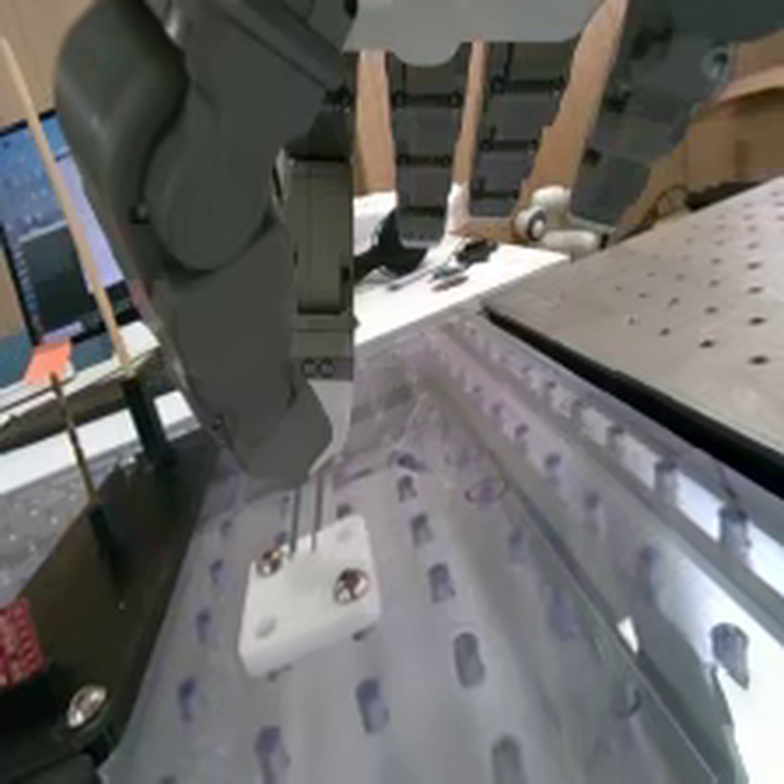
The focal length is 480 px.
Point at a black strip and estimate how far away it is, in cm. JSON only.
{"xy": [761, 463], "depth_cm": 14.6}
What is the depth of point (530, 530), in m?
0.144
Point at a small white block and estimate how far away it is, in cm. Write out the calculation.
Position in the image: (292, 614)
Edges: (241, 626), (372, 566)
Span in the image = sqrt((372 - 241)**2 + (626 - 566)**2) = 144 px
Real span ~ 3.9 cm
Distance = focal length * real span / span in the image = 480 * 3.9 / 144 = 13.0 cm
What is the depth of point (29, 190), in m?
0.907
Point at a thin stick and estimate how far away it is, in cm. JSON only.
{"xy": [117, 348], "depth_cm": 25.9}
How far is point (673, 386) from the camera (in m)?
0.186
